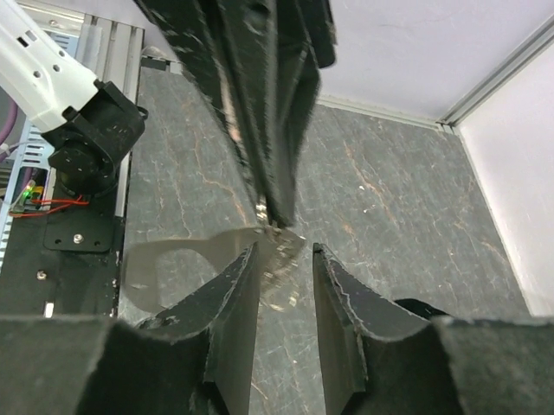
* **the surface at (396, 368) range from camera:** 45 mm
* **farther one between the surface at (201, 119) and the surface at (293, 347):** the surface at (201, 119)
* **the surface at (336, 306) camera depth:** 85 mm
* **front-most of the surface at (119, 305), the surface at (387, 221):** the surface at (119, 305)
